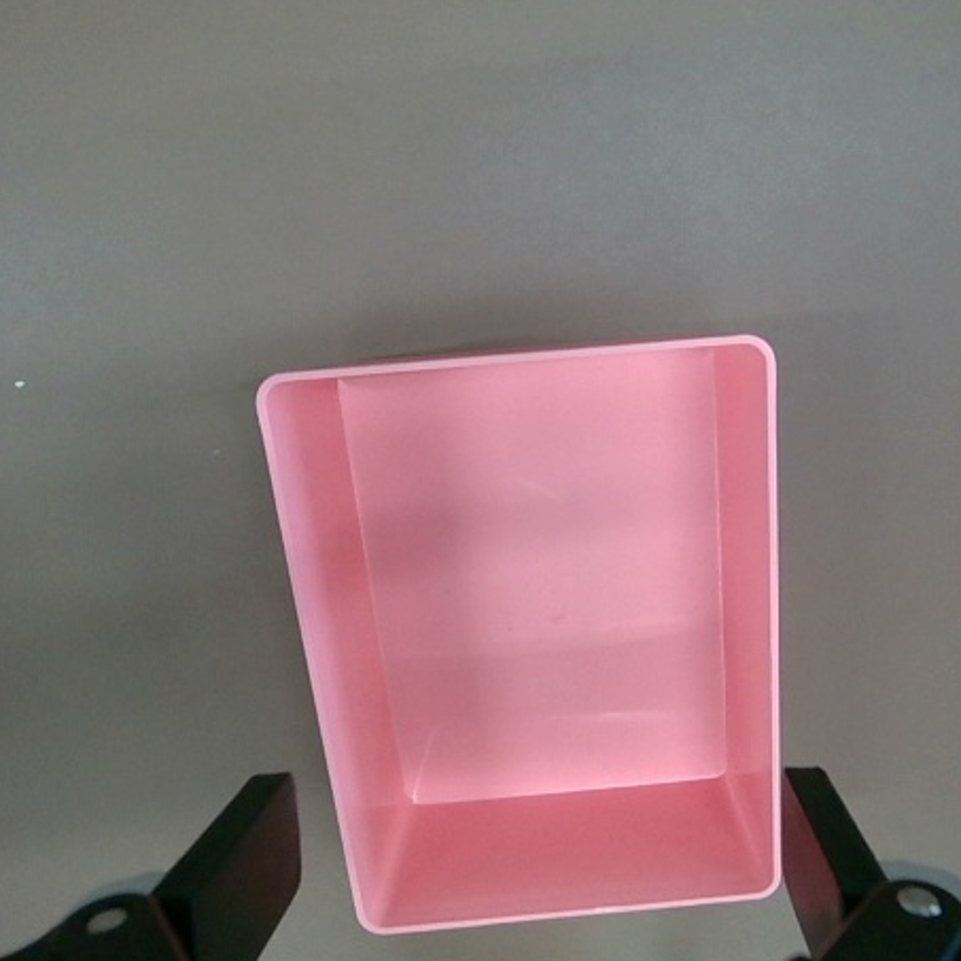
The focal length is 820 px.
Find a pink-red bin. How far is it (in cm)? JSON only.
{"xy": [550, 612], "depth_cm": 51.9}
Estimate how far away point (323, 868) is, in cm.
56.4
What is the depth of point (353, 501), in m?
0.491
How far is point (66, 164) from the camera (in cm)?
43.3
